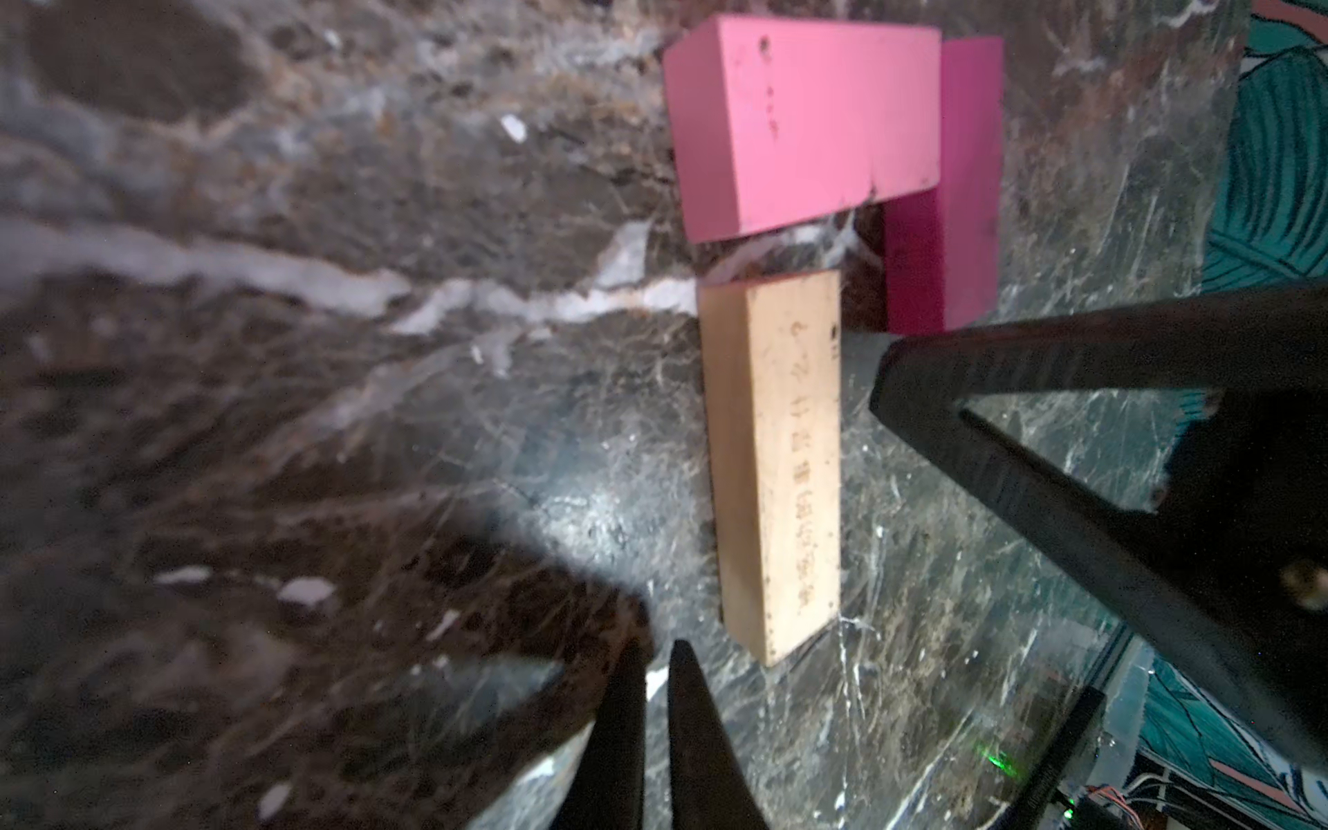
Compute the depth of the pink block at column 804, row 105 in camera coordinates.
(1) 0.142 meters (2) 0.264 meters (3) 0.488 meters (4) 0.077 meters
(4) 0.077 meters
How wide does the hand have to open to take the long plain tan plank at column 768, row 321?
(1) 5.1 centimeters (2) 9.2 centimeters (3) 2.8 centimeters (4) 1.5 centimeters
(3) 2.8 centimeters
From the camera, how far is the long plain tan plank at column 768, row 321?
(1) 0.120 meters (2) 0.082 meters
(2) 0.082 meters
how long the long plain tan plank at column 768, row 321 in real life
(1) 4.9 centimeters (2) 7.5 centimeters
(2) 7.5 centimeters
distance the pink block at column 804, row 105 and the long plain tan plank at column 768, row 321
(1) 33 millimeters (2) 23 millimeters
(1) 33 millimeters
